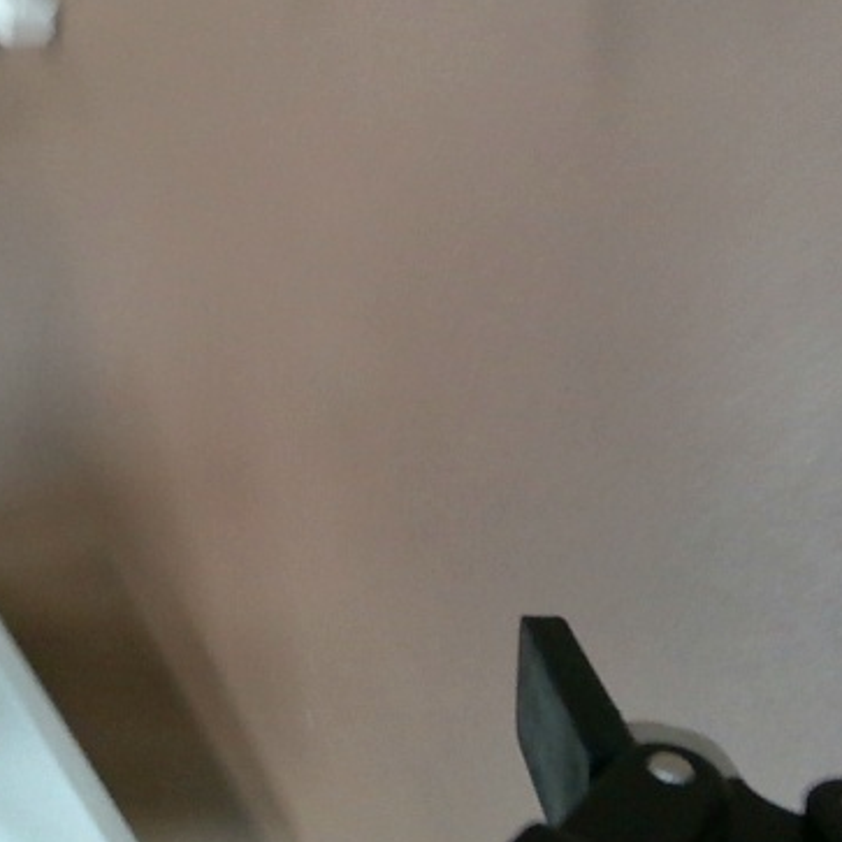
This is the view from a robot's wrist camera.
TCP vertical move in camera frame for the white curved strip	up
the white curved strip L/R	left
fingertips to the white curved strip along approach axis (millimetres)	180
